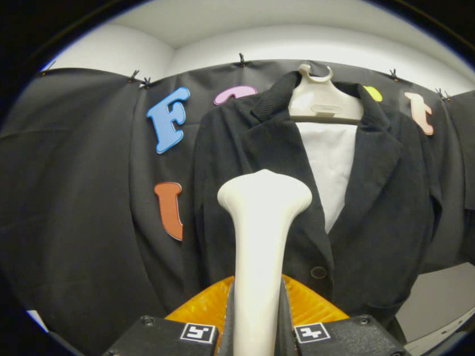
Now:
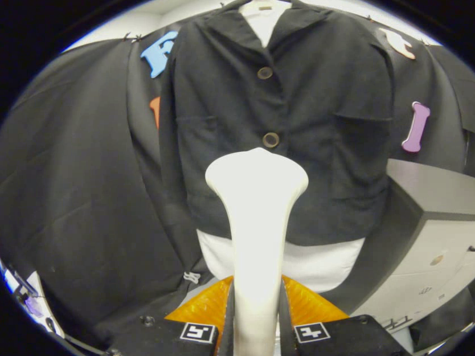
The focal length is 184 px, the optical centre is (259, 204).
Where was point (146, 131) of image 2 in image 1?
[150, 221]
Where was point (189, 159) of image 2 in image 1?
hidden
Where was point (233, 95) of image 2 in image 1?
hidden
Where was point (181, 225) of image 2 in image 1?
hidden
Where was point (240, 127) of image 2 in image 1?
hidden
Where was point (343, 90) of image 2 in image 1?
[392, 277]
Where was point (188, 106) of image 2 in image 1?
hidden
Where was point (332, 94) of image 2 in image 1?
[381, 284]
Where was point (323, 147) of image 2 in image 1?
hidden
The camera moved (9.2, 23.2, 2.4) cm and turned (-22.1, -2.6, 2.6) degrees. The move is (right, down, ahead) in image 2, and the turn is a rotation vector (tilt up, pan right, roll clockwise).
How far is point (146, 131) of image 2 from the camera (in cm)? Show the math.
Match in image 1: (150, 221)
Lens distortion: too large to triangulate
Estimated depth ≈ 70.0 cm
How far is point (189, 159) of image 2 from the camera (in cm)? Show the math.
Match in image 1: hidden, so can't triangulate
Estimated depth ≈ 29.4 cm
